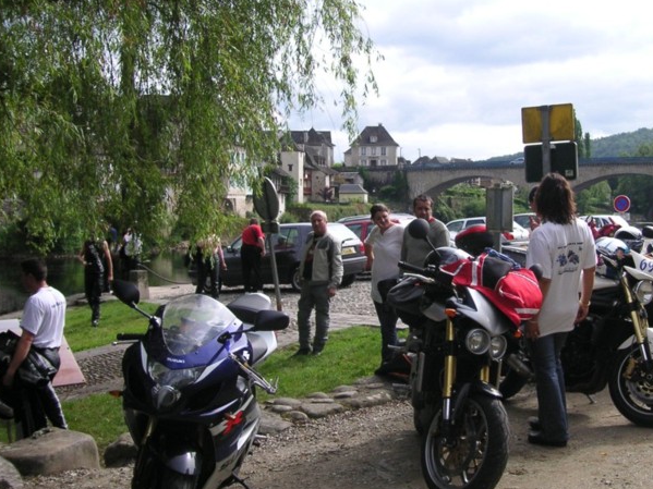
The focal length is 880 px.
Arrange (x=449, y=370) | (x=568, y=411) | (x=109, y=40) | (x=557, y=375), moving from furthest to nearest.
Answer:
(x=109, y=40), (x=568, y=411), (x=557, y=375), (x=449, y=370)

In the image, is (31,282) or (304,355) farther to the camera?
(304,355)

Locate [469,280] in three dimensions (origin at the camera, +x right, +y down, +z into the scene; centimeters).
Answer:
(86, 22, 526)

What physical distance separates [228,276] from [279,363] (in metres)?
11.9

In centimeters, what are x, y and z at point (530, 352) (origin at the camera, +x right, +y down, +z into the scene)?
(139, 74, 597)

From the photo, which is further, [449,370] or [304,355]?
[304,355]

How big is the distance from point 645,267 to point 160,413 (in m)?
4.14

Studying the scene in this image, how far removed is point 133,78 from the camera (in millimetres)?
9703

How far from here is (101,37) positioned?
8952 millimetres

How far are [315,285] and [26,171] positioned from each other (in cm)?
340

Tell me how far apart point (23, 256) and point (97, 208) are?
1348 inches

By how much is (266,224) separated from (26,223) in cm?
487

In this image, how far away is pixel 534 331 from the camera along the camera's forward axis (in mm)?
5775

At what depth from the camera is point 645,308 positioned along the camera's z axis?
284 inches

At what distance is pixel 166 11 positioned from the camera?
9.76 meters

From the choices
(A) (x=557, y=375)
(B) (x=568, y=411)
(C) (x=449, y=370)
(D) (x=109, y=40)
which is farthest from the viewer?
(D) (x=109, y=40)

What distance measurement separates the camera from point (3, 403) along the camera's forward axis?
7.62m

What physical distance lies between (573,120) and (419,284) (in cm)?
505

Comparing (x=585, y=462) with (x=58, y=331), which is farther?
(x=58, y=331)

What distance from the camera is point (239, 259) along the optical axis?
21.8m

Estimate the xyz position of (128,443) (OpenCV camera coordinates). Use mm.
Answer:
(-1524, 1536, 6877)

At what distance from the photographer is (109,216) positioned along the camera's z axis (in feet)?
34.2

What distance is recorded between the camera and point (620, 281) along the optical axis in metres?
6.45
